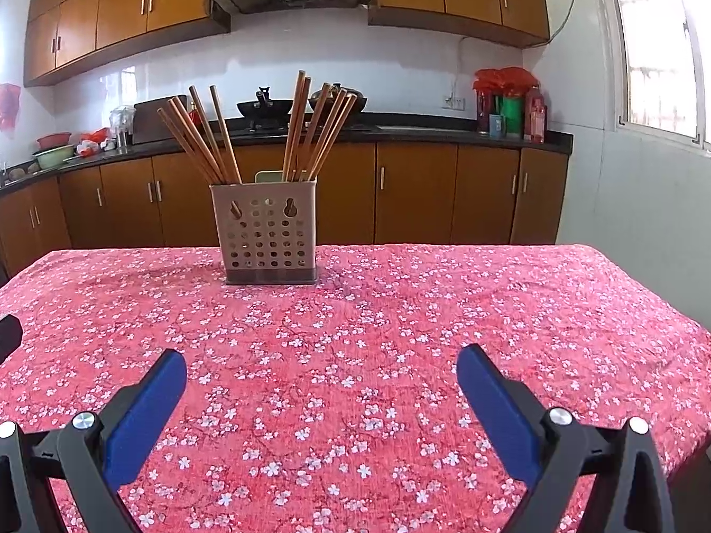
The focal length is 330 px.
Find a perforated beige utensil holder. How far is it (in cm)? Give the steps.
Location: (265, 223)
Endpoints: (218, 234), (314, 232)
Apparent size = sqrt((314 - 218)**2 + (234 - 232)**2) = 96 px
Real size ~ 12.7 cm
Depth = focal length * real size / apparent size = 330 * 12.7 / 96 = 43.7 cm
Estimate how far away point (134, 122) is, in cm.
185.2
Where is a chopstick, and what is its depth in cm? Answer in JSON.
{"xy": [303, 82], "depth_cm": 30.1}
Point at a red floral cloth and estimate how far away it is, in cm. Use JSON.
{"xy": [324, 457], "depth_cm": 20.5}
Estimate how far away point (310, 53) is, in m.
1.770
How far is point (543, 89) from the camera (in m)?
1.559
